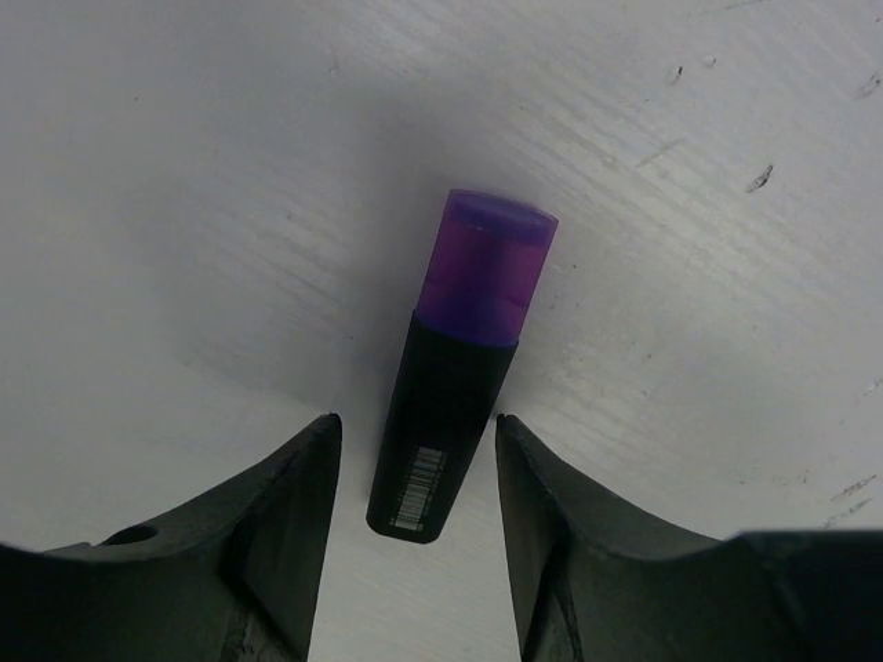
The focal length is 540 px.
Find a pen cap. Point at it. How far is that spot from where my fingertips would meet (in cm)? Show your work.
Where the fingertips would meet: pixel (420, 424), depth: about 14.8 cm
Pen cap: pixel (494, 240), depth: about 12.1 cm
Ahead = object depth - fingertip depth = 12.1 - 14.8 = -2.7 cm
Right of the fingertips: about 1.8 cm
Down from the fingertips: about -4.6 cm
Straight-line distance = sqrt(ahead^2 + right^2 + down^2) = sqrt((-2.7)^2 + 1.8^2 + (-4.6)^2) = 5.6 cm
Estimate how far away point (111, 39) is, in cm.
12.2
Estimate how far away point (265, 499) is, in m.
0.09
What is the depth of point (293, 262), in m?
0.14
